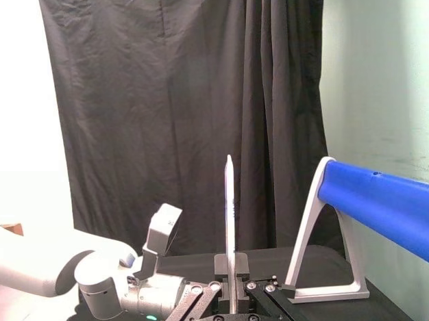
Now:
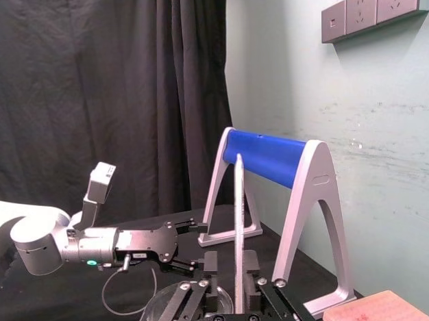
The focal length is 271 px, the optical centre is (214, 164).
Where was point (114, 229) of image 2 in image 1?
[180, 279]
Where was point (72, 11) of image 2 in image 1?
[167, 39]
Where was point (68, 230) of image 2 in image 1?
[128, 277]
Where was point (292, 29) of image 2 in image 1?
[414, 30]
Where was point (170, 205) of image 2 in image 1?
[252, 236]
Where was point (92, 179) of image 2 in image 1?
[152, 228]
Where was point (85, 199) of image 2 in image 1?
[144, 248]
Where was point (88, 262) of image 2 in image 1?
[147, 316]
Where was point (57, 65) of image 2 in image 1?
[152, 90]
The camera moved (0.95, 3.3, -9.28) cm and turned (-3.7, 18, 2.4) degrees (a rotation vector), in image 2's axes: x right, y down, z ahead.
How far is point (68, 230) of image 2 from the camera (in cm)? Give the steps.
Match in image 1: (128, 277)
Lens distortion: small
Without the rotation = (128, 277) rotated by (3.7, -18, -2.4) degrees = (30, 279)
Disparity in y = 279 − 230 = 49 px
Pixels from centre = 279 − 164 = 115 px
Depth = (focal length × move down − pixels from centre × move ahead) ÷ disparity = (271 × 3.3 − 115 × (-9.28)) ÷ 49 = (894.3 − (-1067.2)) ÷ 49 = 1961.5 ÷ 49 = 40.0 cm
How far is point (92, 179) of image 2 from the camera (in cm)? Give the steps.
Match in image 1: (152, 228)
Lens distortion: small
Without the rotation = (152, 228) rotated by (3.7, -18, -2.4) degrees = (57, 222)
Disparity in y = 222 − 179 = 43 px
Pixels from centre = 222 − 164 = 58 px
Depth = (focal length × move down − pixels from centre × move ahead) ÷ disparity = (271 × 3.3 − 58 × (-9.28)) ÷ 43 = (894.3 − (-538.24)) ÷ 43 = 1432.54 ÷ 43 = 33.3 cm
